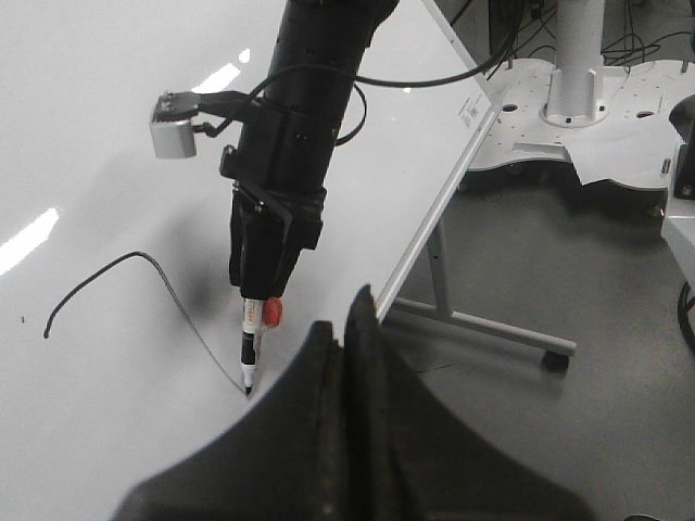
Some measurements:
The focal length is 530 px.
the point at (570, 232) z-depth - 1.597m
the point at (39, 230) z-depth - 0.370m
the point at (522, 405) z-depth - 1.221m
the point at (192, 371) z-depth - 0.414m
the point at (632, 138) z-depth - 1.646m
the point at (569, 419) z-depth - 1.178m
